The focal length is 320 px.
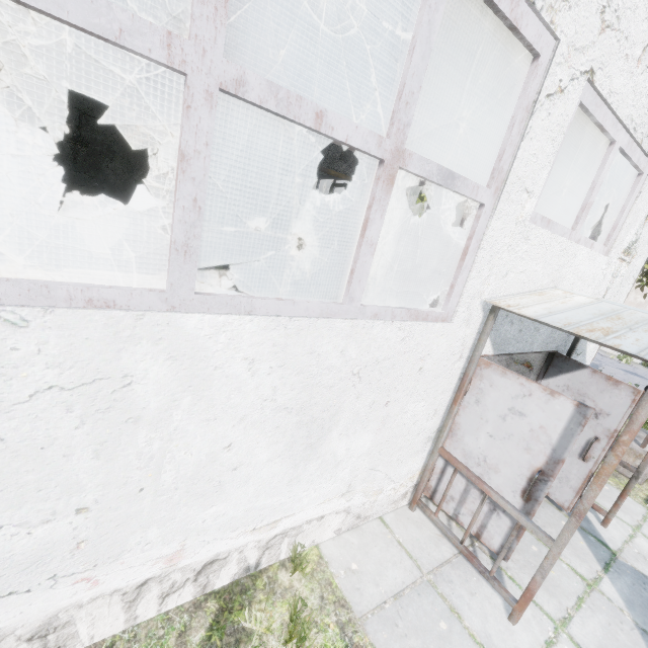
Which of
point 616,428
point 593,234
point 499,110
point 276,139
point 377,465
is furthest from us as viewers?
point 276,139

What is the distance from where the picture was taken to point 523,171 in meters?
3.05

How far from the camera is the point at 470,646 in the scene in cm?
305

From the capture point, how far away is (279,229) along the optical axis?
437 inches

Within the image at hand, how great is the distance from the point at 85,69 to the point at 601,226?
64.2 feet

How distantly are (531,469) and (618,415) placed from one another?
202cm

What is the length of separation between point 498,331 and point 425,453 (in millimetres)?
1804

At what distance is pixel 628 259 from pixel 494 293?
12.5 ft

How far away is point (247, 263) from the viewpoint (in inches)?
529

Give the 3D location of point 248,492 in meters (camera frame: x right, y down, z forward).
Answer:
(-0.64, 1.42, 2.74)

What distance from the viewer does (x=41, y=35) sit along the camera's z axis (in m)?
11.3

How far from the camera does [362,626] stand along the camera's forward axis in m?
3.00

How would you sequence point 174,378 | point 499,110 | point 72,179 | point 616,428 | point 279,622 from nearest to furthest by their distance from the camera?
point 174,378
point 279,622
point 616,428
point 499,110
point 72,179

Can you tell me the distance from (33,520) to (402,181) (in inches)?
445

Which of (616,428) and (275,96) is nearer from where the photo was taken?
(275,96)

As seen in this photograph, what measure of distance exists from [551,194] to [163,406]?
336 inches

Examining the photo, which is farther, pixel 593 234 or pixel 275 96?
pixel 593 234

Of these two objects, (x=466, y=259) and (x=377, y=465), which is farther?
(x=377, y=465)

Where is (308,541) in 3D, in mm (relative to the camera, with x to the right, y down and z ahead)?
(-171, 2363, 3525)

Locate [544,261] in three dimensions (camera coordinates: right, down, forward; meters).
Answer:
(2.67, -0.76, 3.94)

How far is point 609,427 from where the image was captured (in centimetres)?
461

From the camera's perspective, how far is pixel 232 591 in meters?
3.01

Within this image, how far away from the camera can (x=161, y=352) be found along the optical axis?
1898 mm
